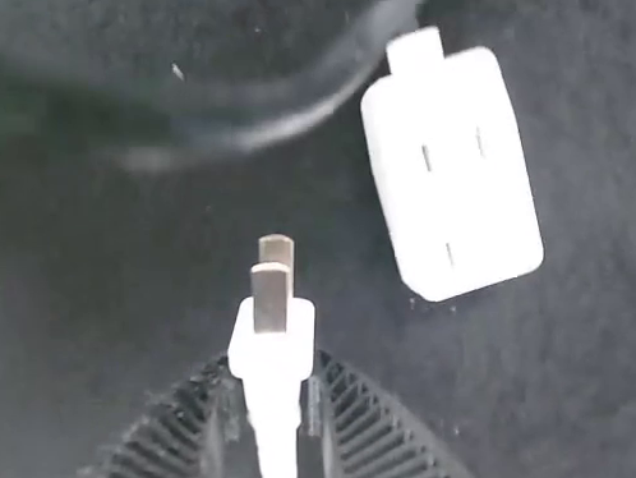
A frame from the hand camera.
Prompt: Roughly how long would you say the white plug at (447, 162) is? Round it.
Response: 5 centimetres

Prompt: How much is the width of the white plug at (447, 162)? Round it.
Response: 3 centimetres

